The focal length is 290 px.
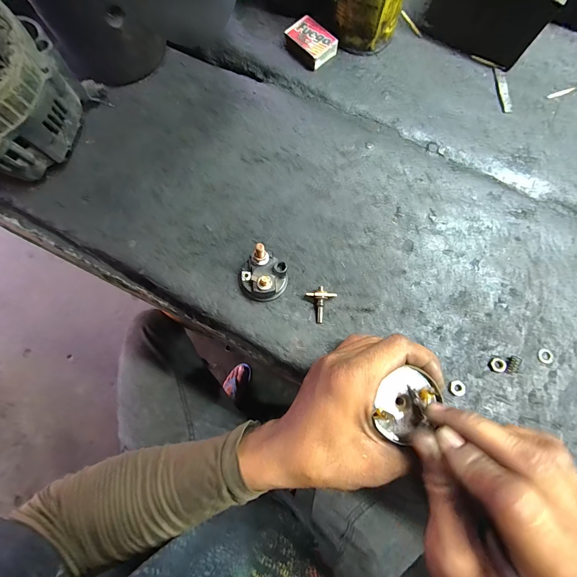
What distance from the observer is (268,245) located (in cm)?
31.2

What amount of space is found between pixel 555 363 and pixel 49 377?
139.2 centimetres

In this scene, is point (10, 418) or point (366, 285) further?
point (10, 418)

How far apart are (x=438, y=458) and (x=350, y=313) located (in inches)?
5.79

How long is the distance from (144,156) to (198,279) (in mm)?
162

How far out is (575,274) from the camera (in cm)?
30.4

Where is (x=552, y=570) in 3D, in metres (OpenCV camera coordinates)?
(0.110, 0.118, 0.123)

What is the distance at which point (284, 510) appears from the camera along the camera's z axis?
39.5 centimetres

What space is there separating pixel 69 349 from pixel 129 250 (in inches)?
41.32

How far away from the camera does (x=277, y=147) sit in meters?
0.337

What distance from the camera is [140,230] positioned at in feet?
1.022

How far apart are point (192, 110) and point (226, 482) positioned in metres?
0.383

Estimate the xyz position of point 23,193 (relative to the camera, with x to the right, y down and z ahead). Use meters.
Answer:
(-0.288, -0.103, 0.320)

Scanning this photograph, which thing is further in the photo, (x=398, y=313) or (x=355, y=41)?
(x=355, y=41)

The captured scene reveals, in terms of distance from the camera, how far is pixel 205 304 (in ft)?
0.960

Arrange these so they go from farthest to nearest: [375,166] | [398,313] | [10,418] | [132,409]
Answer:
[10,418]
[132,409]
[375,166]
[398,313]

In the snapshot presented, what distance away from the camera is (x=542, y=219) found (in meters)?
0.318

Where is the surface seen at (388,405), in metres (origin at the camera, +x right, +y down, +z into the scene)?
(0.069, 0.081, 0.204)

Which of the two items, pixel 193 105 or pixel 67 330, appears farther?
pixel 67 330

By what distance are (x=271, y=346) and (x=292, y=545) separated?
0.837 feet

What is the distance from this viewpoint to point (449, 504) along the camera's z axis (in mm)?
164

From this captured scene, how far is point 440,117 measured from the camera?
0.337 meters

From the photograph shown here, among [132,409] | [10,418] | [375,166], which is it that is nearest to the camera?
[375,166]
